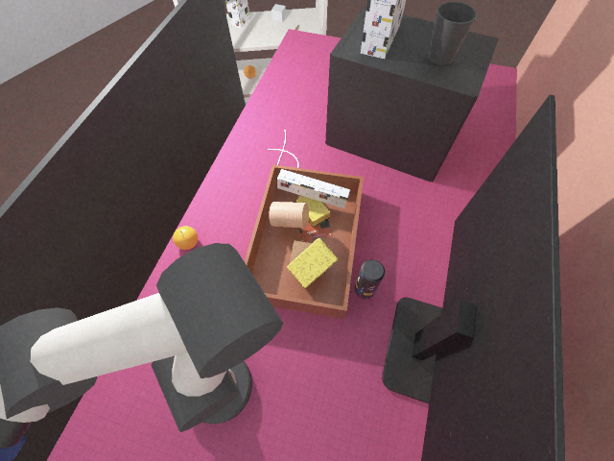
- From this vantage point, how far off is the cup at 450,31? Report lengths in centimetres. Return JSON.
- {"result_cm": 71.4}
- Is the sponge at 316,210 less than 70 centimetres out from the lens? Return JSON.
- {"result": false}
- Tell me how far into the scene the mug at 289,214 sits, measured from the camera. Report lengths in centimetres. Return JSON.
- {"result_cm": 84.7}
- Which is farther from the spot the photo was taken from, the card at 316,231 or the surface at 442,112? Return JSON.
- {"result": "card at 316,231"}
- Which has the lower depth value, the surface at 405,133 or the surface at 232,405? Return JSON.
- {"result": "surface at 232,405"}
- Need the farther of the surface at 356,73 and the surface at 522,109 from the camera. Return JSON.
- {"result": "surface at 522,109"}
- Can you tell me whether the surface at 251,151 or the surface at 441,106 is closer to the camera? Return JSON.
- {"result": "surface at 441,106"}
